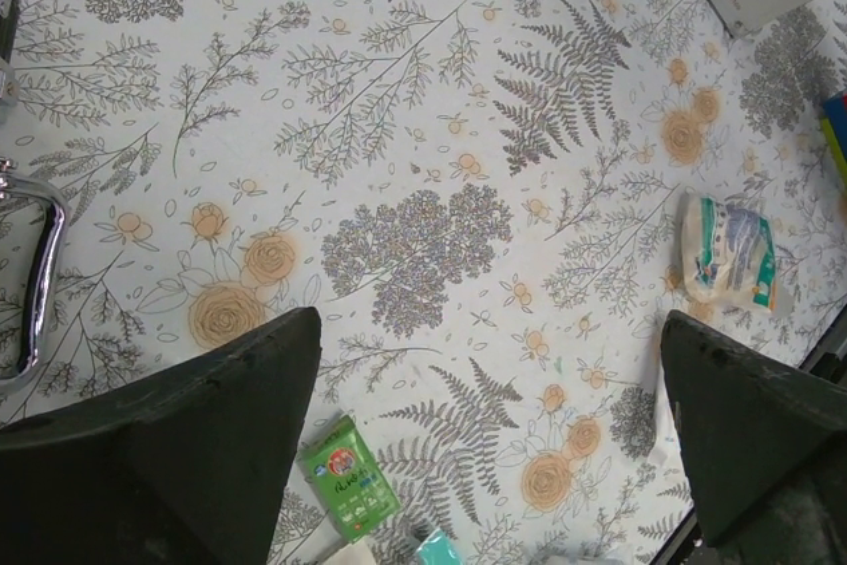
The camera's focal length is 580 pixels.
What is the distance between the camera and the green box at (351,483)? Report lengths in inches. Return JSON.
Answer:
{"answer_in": 13.0}
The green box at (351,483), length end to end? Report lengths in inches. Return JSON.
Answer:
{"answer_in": 2.4}
